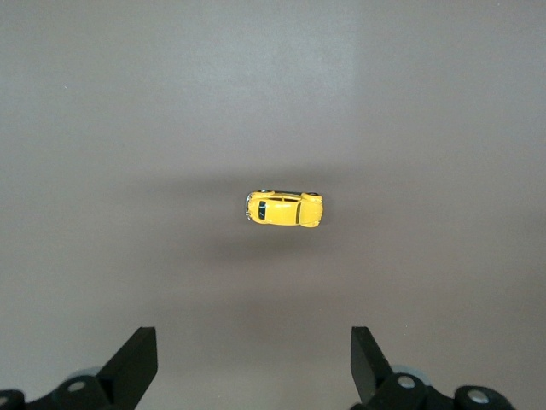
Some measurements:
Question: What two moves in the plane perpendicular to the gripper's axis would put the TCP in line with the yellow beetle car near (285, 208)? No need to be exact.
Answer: Right by 23 millimeters; up by 37 millimeters

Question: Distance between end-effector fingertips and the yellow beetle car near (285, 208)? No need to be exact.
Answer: Approx. 291 millimeters

